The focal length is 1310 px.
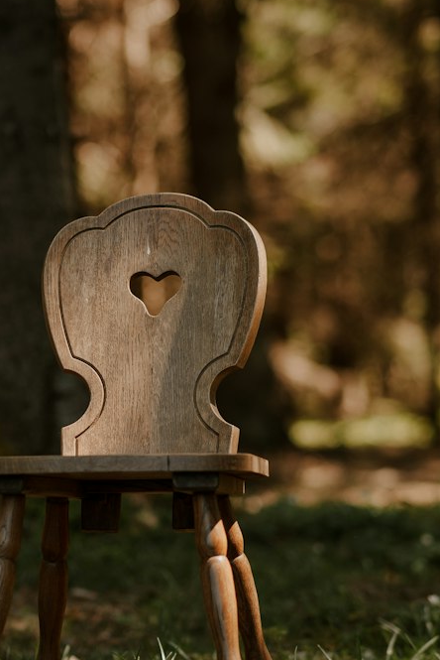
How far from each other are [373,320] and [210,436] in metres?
20.4

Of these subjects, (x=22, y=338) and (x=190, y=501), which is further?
(x=22, y=338)

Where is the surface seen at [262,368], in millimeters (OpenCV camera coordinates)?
(391, 366, 12367)

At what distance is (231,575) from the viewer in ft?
11.9

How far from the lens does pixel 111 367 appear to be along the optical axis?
3.96 meters

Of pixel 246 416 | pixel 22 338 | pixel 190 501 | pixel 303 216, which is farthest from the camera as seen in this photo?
pixel 303 216

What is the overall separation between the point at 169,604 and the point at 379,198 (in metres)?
16.7

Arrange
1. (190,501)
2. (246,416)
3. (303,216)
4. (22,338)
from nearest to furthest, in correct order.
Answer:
(190,501) → (22,338) → (246,416) → (303,216)

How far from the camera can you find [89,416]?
13.0 ft

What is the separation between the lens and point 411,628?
536 cm

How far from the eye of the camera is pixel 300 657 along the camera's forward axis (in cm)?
468

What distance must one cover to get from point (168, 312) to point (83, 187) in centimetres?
1375

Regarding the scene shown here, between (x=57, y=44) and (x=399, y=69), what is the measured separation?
13.3 metres

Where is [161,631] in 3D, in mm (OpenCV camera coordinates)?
(-234, 1209, 5197)

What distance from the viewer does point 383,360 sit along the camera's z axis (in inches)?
986

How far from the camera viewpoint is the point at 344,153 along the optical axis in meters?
20.6

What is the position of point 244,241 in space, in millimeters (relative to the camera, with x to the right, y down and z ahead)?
(69, -255, 3871)

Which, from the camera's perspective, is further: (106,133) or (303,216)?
(303,216)

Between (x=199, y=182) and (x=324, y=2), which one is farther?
(x=324, y=2)

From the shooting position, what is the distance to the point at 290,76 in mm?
21330

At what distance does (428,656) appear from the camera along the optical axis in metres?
4.83

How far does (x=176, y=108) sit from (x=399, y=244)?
5.06m

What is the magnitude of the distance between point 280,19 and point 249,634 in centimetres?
1827
